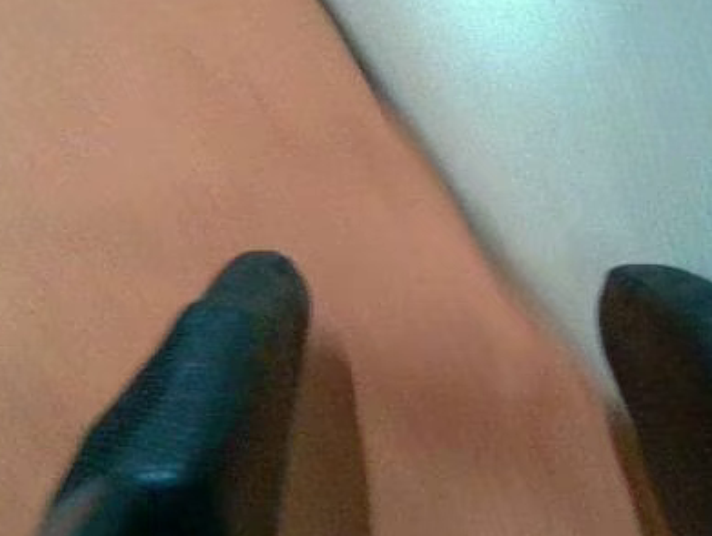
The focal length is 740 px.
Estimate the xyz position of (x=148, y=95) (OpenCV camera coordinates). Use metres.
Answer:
(-0.047, -0.039, 0.169)

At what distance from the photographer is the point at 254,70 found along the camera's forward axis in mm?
179

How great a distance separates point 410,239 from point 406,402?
36 mm

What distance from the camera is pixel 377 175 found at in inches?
6.28

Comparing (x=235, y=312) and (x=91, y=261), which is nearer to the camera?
(x=235, y=312)

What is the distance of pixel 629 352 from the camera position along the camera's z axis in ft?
0.32

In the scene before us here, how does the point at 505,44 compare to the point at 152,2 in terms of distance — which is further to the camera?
the point at 152,2

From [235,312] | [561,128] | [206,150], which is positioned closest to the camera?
[235,312]

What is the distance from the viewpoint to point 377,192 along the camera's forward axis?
6.13 inches

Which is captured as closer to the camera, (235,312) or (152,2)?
(235,312)

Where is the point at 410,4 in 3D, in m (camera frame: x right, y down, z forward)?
(0.012, -0.057, 0.157)

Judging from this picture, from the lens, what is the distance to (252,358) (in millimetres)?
74

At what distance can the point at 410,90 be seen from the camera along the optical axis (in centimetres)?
16.5

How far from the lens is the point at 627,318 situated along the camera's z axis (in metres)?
0.10

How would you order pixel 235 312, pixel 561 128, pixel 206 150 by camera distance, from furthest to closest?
pixel 206 150
pixel 561 128
pixel 235 312

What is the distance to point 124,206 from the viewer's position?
0.15 m

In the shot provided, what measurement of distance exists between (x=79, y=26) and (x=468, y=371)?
127 millimetres

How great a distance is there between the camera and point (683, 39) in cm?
8.7

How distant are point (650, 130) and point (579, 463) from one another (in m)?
0.05

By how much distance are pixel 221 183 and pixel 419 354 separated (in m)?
0.06

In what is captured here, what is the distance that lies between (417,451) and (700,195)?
0.06m

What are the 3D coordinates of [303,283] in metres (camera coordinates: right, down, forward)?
(-0.007, 0.002, 0.101)

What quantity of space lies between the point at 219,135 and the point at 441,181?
50 mm
